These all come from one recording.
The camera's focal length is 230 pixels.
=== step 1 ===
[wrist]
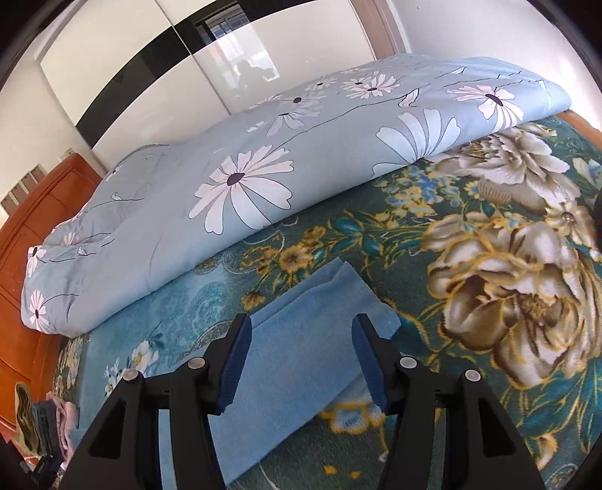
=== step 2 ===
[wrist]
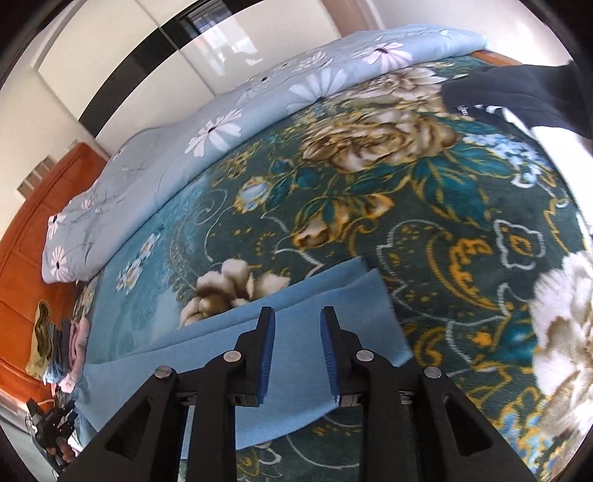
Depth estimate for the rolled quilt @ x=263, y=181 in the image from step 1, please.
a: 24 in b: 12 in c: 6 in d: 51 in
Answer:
b
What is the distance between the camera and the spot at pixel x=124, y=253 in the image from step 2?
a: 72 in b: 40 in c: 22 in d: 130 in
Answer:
c
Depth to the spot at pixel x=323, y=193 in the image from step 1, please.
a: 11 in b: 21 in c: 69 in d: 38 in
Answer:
a
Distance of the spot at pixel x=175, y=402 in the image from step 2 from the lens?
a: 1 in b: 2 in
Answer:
b
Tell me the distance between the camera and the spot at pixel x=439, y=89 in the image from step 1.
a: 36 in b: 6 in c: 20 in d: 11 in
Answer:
d
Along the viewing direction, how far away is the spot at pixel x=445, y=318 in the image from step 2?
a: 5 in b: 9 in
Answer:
a
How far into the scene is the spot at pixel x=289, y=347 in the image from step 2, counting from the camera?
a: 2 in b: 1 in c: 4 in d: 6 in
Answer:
d
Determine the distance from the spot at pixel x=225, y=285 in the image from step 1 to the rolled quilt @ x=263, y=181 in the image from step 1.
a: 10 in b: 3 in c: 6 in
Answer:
c
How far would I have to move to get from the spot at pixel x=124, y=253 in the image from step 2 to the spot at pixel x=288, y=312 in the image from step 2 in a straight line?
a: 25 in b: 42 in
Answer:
a
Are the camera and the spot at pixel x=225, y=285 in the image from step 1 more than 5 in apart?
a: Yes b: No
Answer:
a
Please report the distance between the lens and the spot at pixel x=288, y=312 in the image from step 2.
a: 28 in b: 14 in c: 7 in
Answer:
c
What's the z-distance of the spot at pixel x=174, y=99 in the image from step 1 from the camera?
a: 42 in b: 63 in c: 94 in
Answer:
a
